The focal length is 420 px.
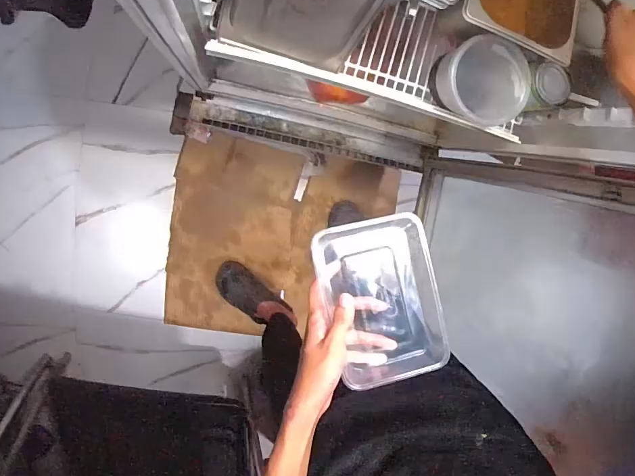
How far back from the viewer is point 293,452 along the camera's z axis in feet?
1.215

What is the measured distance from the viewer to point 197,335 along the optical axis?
47.71 inches

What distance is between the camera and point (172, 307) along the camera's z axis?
3.920ft

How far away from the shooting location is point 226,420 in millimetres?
1137

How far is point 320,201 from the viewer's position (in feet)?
3.944

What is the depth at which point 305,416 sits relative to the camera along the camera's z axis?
1.235 ft

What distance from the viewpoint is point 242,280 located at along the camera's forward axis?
3.848 feet

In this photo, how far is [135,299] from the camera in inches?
46.69

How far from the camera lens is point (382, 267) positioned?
46.0cm
